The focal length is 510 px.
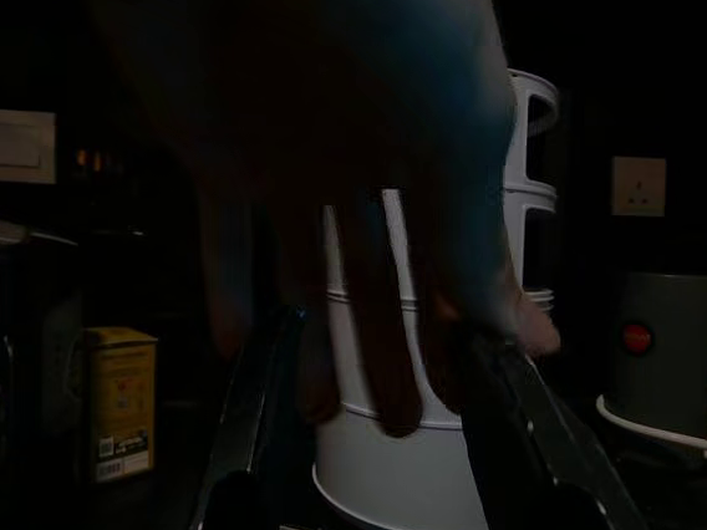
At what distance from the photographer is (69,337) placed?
42.6 cm

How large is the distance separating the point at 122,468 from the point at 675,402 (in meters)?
0.63

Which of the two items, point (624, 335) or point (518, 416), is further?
point (624, 335)

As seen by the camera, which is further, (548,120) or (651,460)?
(651,460)

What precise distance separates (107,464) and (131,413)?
0.170ft

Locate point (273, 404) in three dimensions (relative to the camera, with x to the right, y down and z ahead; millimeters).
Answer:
(-12, 21, 75)

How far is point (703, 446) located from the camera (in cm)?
58.1

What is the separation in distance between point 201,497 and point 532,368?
52 millimetres

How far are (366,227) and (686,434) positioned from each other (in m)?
0.65

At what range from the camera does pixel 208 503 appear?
0.06 m

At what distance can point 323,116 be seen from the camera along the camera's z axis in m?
0.10

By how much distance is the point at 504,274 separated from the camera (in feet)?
0.31

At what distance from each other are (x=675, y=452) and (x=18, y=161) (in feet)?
2.73

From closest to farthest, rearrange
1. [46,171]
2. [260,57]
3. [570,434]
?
[570,434] → [260,57] → [46,171]

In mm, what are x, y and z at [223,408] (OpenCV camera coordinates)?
(-19, 21, 74)

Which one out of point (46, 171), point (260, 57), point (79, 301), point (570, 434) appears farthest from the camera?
point (46, 171)

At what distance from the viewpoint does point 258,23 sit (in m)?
0.09

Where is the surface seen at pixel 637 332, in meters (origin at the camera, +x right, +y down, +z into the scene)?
(0.355, 0.085, 0.631)

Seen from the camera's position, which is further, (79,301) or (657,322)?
(657,322)

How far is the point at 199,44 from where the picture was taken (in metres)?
0.10

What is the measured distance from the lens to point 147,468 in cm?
52.5

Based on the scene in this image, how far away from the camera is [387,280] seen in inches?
5.76

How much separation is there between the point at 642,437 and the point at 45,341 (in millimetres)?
653
